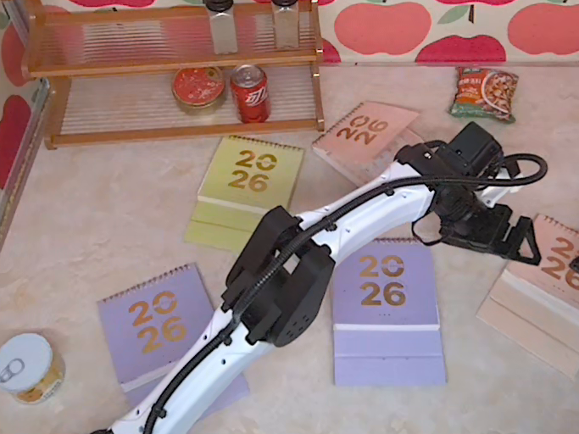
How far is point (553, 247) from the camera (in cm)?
96.3
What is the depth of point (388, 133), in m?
1.051
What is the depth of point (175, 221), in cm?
101.0
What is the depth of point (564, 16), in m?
1.179
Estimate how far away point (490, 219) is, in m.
0.867
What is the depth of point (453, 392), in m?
0.840
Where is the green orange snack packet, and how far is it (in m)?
(476, 92), 1.159 m
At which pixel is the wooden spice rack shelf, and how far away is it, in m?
(203, 38), 1.008 m
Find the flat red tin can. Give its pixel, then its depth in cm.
(197, 89), 112.8 cm
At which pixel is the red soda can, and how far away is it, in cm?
(249, 80), 104.7 cm
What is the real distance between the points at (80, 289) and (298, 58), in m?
0.497
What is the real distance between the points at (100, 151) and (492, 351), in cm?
72.3
